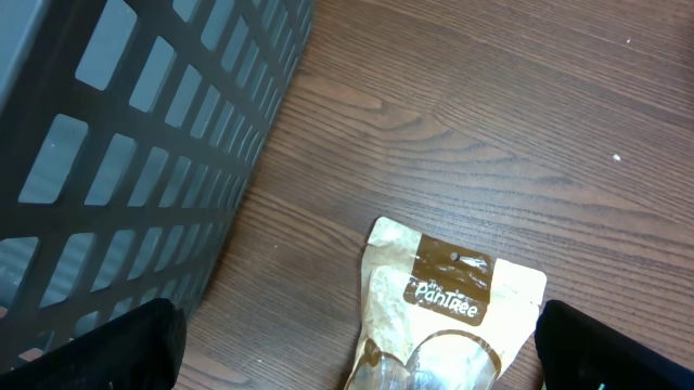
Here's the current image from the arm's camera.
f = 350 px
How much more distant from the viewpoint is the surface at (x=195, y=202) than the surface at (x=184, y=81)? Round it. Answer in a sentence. The gap is 6 centimetres.
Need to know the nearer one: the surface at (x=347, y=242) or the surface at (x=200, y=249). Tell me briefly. Closer: the surface at (x=200, y=249)
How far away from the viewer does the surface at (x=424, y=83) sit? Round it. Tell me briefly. Approximately 34 centimetres.
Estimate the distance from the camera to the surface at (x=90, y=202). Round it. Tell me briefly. Depth: 12 centimetres.
